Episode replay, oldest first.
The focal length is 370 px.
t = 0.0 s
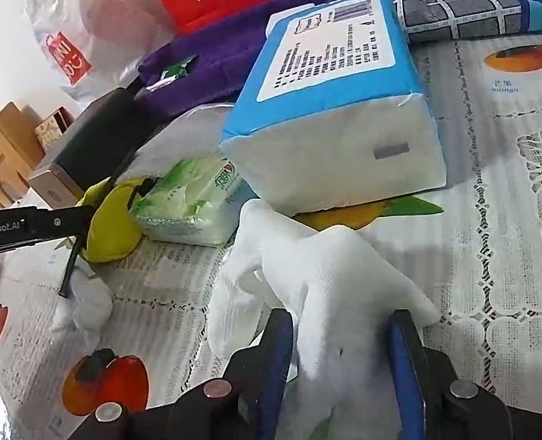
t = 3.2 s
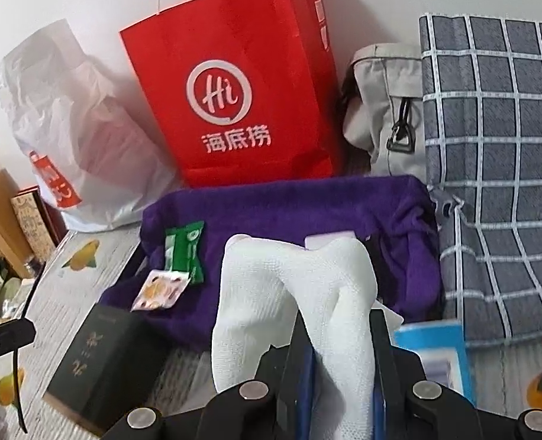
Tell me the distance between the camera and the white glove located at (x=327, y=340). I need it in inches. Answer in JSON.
{"answer_in": 3.8}

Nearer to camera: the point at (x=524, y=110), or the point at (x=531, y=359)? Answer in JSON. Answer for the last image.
{"answer": "point at (x=531, y=359)"}

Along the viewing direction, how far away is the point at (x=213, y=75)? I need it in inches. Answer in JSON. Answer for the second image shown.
{"answer_in": 15.7}

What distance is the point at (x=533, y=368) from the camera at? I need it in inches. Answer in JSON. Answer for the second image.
{"answer_in": 8.3}

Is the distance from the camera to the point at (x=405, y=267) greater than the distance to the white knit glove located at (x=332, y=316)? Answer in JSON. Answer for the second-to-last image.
{"answer": true}

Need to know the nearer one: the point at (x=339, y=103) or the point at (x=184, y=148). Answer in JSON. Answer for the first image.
{"answer": "point at (x=339, y=103)"}

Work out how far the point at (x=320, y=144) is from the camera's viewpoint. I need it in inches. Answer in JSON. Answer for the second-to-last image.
{"answer_in": 5.7}

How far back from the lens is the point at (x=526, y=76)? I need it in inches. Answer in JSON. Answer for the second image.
{"answer_in": 10.3}

